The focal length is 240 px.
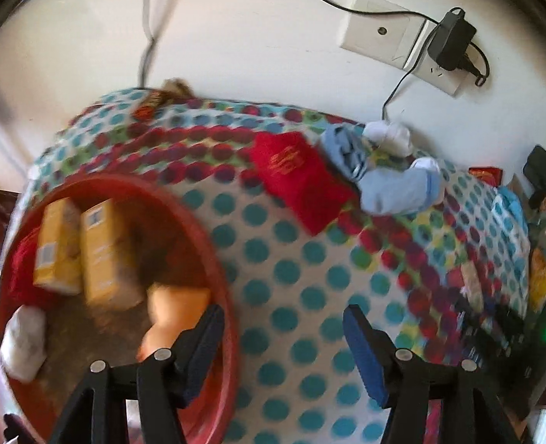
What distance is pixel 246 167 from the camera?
0.869 ft

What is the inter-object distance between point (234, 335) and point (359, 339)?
9.8cm

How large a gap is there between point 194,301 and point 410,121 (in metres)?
0.366

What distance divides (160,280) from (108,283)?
0.059 metres

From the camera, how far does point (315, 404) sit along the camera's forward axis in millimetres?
159

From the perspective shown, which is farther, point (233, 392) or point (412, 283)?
point (412, 283)

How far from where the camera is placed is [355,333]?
0.089 meters

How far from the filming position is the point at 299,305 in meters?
0.201

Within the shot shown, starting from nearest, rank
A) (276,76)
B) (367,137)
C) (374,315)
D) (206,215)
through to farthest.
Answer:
(374,315) → (206,215) → (276,76) → (367,137)

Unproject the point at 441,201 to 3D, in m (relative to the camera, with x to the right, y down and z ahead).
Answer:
(0.224, -0.033, 0.259)

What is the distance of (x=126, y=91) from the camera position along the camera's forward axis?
0.981 feet

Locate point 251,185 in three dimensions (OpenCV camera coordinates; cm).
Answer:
(-2.4, -3.9, 25.4)

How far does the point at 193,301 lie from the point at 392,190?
21.6cm

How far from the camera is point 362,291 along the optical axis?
0.212 m

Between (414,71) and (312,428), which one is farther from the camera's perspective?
(414,71)

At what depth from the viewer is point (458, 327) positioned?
196mm

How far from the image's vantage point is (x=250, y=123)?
11.87 inches
